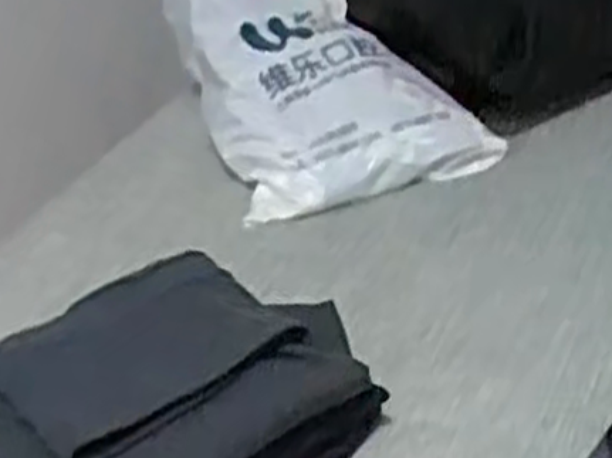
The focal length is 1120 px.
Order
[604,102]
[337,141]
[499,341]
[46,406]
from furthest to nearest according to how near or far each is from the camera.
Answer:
[604,102]
[337,141]
[499,341]
[46,406]

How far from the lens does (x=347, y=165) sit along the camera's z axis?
0.94 m

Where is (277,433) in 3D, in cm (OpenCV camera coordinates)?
(-1.6, 11.6, 63.2)

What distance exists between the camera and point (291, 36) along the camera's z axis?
987 millimetres

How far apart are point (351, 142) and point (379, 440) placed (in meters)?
0.32

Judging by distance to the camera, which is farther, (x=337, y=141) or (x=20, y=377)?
(x=337, y=141)

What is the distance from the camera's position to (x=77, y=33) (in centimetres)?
115.6

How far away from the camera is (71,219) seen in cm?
100.4

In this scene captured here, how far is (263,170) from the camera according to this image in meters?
0.94

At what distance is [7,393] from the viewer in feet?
1.97

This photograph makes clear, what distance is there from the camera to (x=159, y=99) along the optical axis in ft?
3.56

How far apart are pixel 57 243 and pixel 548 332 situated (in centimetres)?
45.4

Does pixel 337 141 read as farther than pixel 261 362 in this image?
Yes

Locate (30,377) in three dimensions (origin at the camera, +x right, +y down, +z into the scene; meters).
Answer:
(-0.150, 0.081, 0.609)

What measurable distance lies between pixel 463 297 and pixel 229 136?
0.28m

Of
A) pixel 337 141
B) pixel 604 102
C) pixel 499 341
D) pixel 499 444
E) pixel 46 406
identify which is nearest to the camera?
pixel 46 406

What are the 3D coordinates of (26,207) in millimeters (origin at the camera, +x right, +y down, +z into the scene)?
(-254, -19, 1019)

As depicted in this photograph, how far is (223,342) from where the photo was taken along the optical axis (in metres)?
0.65

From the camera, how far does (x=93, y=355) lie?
0.64m

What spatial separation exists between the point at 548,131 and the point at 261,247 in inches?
10.47

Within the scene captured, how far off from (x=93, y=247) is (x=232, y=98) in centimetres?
18.1

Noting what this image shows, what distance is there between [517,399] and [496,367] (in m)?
0.04

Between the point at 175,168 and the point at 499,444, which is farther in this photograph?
the point at 175,168
